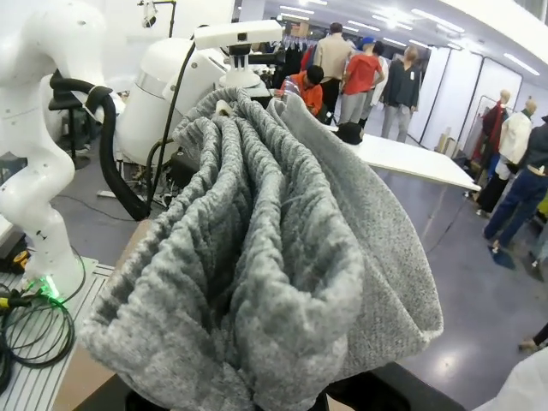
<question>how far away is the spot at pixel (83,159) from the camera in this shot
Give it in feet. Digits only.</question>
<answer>9.7</answer>
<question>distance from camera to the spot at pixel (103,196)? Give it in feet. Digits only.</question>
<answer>8.1</answer>
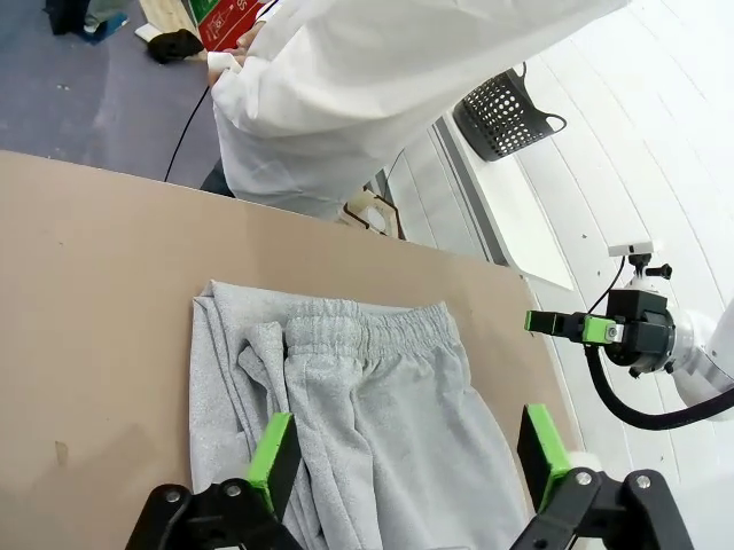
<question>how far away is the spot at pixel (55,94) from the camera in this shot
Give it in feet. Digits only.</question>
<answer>3.4</answer>
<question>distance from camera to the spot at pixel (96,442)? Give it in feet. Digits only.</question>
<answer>0.6</answer>
